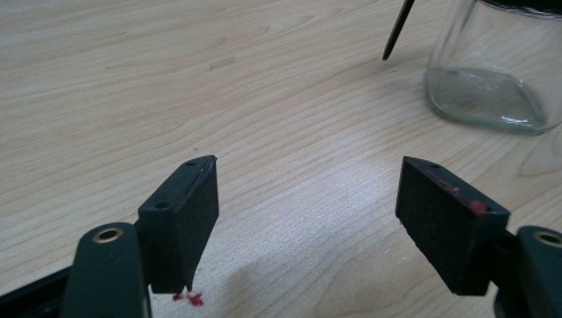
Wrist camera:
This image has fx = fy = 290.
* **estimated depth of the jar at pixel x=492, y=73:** 15.0 centimetres
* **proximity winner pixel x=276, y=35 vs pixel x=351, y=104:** pixel x=351, y=104
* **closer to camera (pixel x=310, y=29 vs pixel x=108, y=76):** pixel x=108, y=76
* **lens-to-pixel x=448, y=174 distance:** 8.3 centimetres
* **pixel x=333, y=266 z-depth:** 11.9 centimetres
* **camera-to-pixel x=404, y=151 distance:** 16.1 centimetres
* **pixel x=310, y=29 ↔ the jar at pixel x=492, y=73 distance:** 15.9 centimetres
